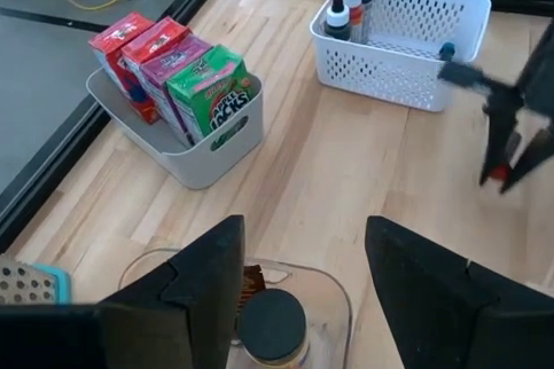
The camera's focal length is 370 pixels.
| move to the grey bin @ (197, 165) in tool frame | left: 94 mm, down: 78 mm, forward: 286 mm |
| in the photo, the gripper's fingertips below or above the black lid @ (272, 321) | above |
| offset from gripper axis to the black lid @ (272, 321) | left: 11 mm, down: 119 mm |
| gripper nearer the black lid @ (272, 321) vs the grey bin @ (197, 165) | black lid |
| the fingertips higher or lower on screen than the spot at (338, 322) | higher |
